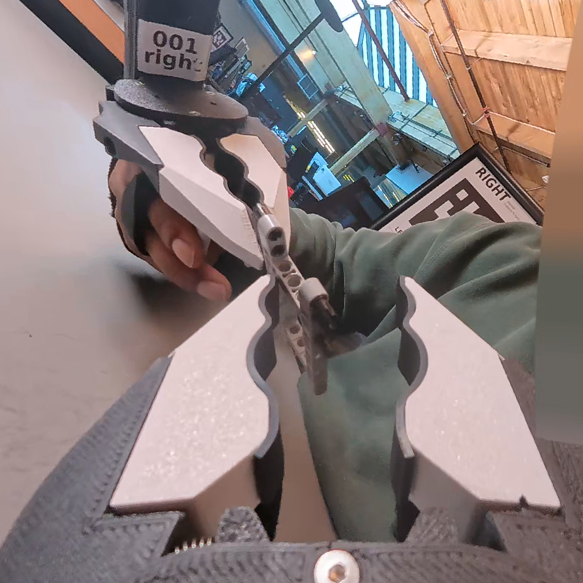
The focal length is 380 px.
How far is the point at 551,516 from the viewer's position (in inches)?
2.12

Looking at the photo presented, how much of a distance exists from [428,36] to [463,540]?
20.429ft

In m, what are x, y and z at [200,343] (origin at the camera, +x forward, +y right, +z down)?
(0.101, -0.022, 0.014)

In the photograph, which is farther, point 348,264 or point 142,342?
point 348,264

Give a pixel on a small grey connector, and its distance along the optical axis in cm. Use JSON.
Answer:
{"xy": [314, 289], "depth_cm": 12.8}

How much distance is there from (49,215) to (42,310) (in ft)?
0.291

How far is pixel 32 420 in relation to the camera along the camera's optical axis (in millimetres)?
158

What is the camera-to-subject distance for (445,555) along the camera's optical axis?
0.156ft

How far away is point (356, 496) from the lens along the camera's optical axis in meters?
0.260

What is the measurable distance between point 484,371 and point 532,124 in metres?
6.036

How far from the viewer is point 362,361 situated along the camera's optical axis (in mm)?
353

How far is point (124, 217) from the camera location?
0.219 metres

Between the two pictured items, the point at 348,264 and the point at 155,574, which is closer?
the point at 155,574

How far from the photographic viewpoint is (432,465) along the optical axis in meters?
0.064

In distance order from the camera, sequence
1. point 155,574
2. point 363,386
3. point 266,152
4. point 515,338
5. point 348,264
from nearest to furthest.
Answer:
1. point 155,574
2. point 266,152
3. point 515,338
4. point 363,386
5. point 348,264

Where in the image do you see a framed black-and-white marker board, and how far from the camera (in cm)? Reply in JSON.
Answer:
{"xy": [460, 195], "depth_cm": 80.1}

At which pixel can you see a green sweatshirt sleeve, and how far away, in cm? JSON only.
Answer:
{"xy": [426, 254], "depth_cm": 39.6}

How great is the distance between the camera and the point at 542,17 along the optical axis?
138.31 inches

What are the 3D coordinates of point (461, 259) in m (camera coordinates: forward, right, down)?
(0.361, 0.171, -0.031)

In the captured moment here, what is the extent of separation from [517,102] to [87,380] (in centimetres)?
597.4
